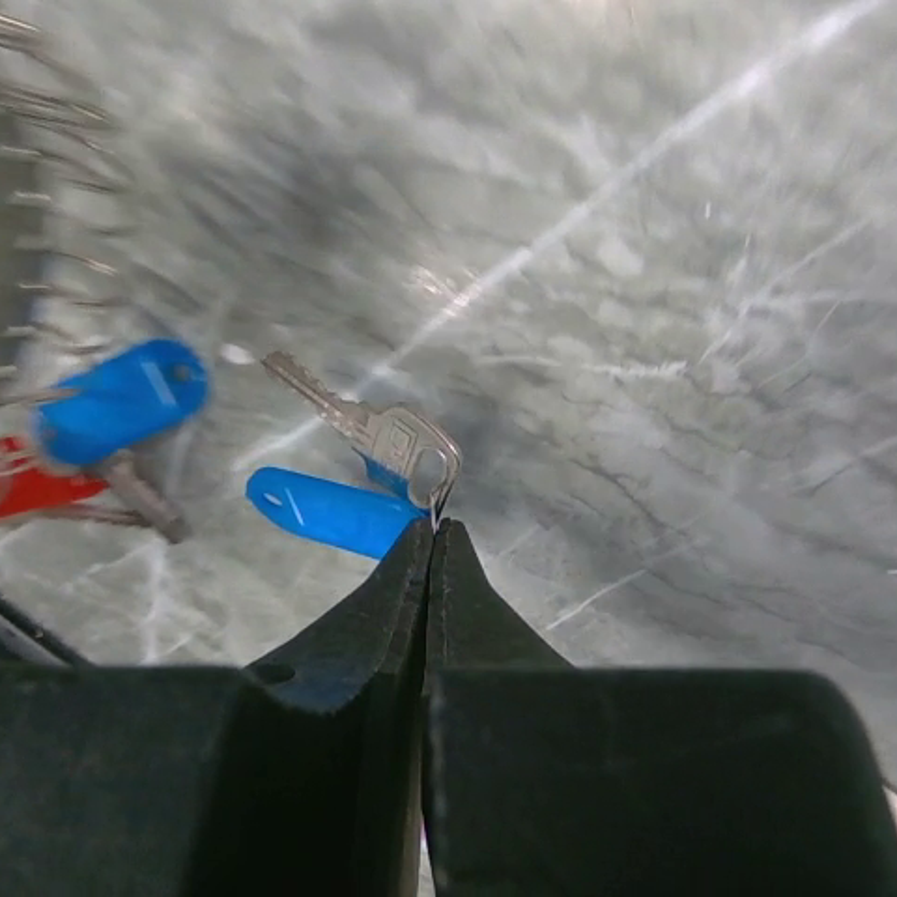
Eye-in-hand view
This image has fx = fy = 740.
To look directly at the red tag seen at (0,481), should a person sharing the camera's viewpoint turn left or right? left
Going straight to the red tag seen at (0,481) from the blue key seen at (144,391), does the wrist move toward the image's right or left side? left
